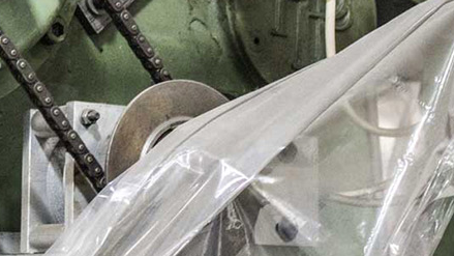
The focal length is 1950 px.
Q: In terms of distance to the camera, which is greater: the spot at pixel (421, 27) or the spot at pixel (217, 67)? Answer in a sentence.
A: Seen from the camera, of the spot at pixel (421, 27) and the spot at pixel (217, 67) the further one is the spot at pixel (217, 67).
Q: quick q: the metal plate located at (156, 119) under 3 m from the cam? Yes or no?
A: Yes
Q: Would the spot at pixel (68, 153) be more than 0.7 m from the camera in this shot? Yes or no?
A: Yes
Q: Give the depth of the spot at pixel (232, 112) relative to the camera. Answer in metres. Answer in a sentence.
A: The estimated depth of the spot at pixel (232, 112) from the camera is 1.52 m.
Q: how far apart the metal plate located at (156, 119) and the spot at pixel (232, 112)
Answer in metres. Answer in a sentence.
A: Measured in 3D, the distance from the metal plate located at (156, 119) to the spot at pixel (232, 112) is 0.11 m.
